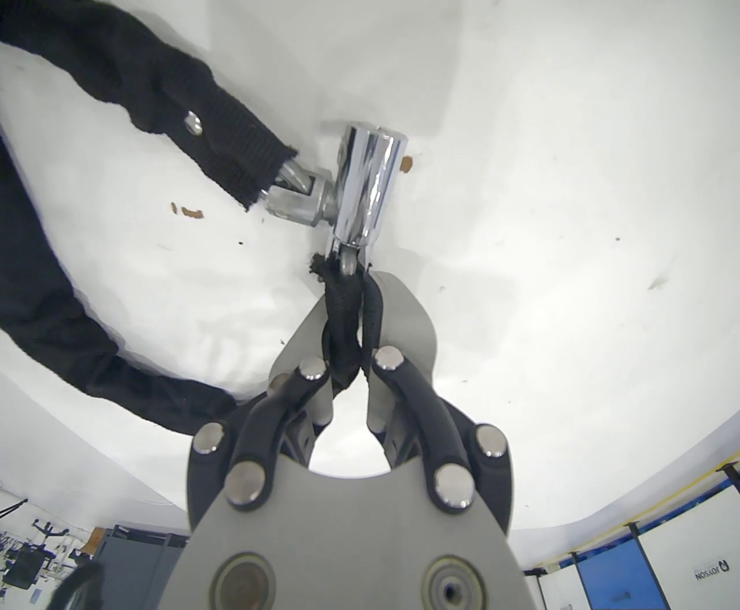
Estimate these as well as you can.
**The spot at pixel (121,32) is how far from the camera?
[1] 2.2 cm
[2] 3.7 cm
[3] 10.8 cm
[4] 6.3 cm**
4

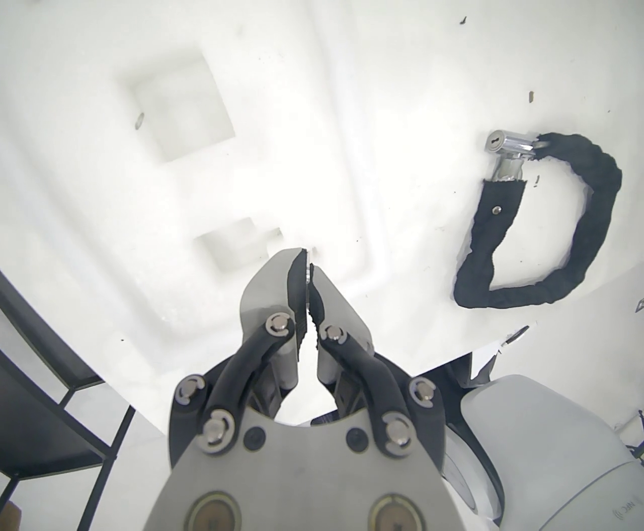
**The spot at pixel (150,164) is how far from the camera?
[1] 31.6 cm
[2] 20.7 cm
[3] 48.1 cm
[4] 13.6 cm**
4

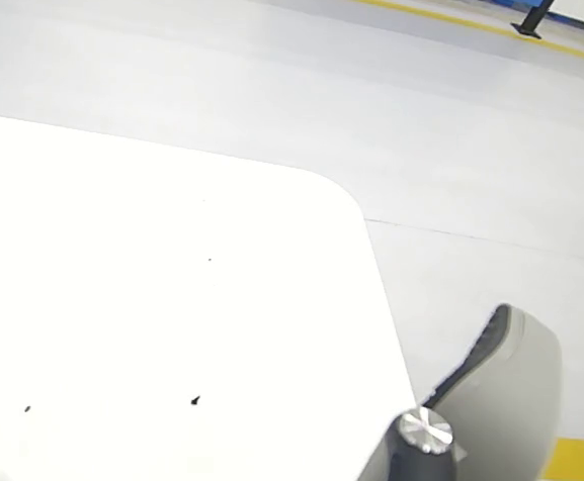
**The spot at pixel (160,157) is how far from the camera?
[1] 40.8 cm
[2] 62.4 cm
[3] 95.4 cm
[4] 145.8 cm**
1

